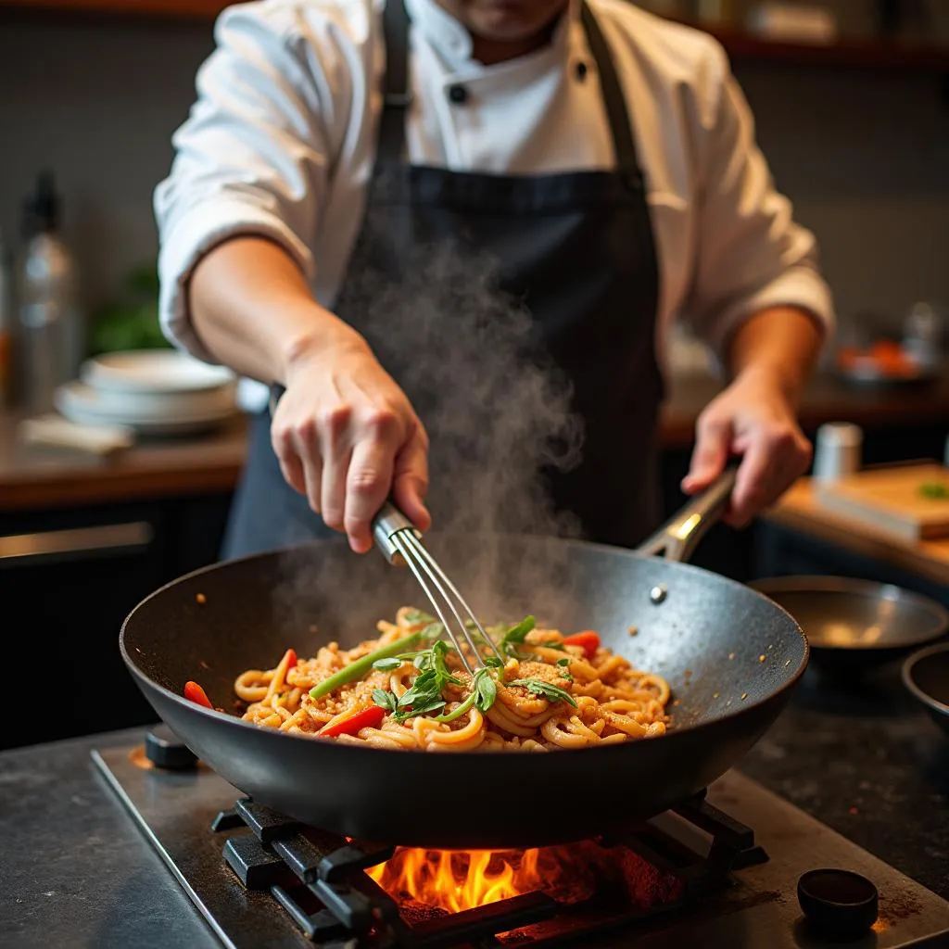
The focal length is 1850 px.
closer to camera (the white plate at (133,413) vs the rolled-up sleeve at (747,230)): the rolled-up sleeve
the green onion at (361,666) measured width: 0.01 m
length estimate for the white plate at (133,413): 0.18 m
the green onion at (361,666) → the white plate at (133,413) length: 0.88 m
